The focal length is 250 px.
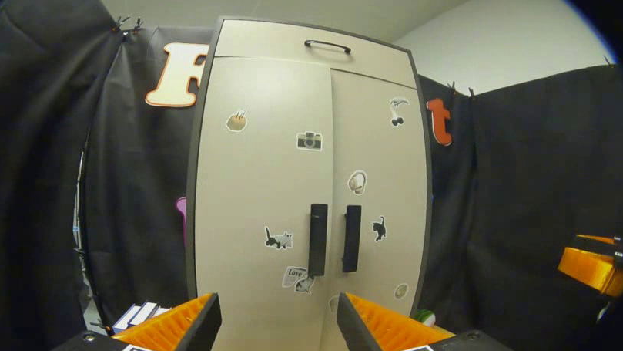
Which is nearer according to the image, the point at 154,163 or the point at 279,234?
the point at 279,234

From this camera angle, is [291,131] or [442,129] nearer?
[291,131]

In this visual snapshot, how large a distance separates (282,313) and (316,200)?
0.26 metres

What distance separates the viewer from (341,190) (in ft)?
1.52

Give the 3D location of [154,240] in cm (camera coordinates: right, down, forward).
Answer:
(-50.9, 23.8, 65.9)

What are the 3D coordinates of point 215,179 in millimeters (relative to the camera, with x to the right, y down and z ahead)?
(-166, 6, 402)

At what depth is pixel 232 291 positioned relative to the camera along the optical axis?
0.38m

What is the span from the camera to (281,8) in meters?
1.64

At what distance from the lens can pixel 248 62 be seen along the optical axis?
1.490 feet

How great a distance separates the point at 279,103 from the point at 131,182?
1.908 feet

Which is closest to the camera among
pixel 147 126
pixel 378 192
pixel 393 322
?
pixel 393 322

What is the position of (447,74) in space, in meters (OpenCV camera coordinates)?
(1.123, -0.931, 1.629)

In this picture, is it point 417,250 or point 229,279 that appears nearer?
point 229,279

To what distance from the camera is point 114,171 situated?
2.015 feet

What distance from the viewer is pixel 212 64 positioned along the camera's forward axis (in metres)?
0.44

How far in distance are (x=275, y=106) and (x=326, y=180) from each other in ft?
0.62

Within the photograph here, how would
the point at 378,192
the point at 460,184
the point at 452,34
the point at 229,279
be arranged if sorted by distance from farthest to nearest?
the point at 452,34 > the point at 460,184 > the point at 378,192 > the point at 229,279

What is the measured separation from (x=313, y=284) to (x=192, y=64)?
875 millimetres

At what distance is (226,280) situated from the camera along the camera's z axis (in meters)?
0.38

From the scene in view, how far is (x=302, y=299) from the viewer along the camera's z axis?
0.42m

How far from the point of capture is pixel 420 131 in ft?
1.73

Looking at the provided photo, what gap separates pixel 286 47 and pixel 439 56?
1.81 m

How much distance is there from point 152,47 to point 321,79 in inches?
29.01
